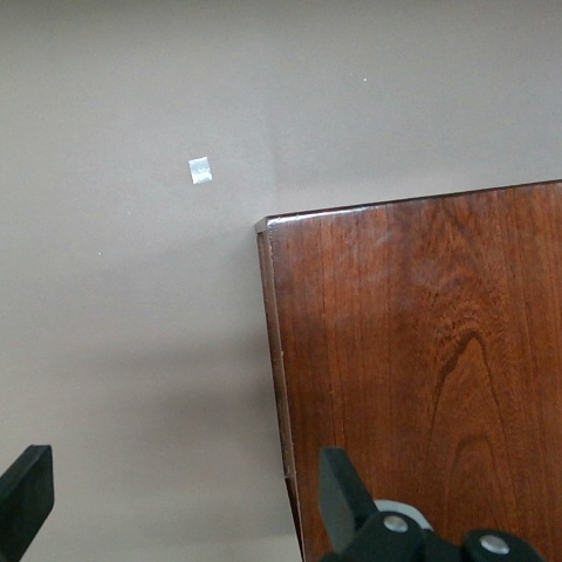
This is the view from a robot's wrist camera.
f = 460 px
For alignment with the dark wooden box at (434,375), what lateral step should the arm take? Give it in centimeters.
19.1 centimetres to the right
If the gripper moves 36 centimetres in the direction it points, is it still short of the dark wooden box at (434,375), or not? Reply YES or NO.
NO
